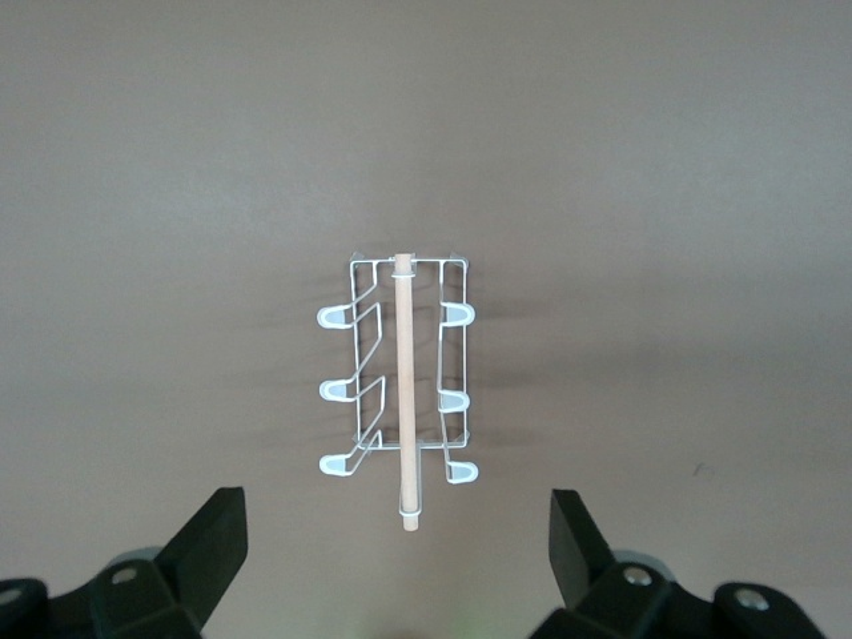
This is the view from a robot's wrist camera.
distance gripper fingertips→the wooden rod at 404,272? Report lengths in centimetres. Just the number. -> 28.2
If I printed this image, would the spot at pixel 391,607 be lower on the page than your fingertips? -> yes
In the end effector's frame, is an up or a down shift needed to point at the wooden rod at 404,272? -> up
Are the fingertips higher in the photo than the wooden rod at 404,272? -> no
